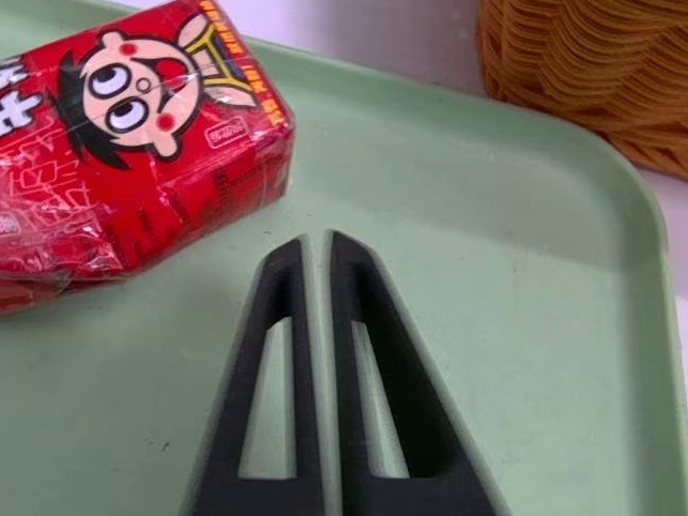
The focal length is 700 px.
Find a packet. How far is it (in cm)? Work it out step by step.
Position in the image: (75, 151)
Edge pixels: (45, 44), (125, 278)
Apparent span = sqrt((125 - 45)^2 + (278 - 44)^2) = 247 px
Physical span ≈ 5.7 cm
Depth = focal length * physical span / apparent span = 700 * 5.7 / 247 = 16.2 cm
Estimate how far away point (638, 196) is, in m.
0.195
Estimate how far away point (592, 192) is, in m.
0.204
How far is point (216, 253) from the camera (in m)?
0.179
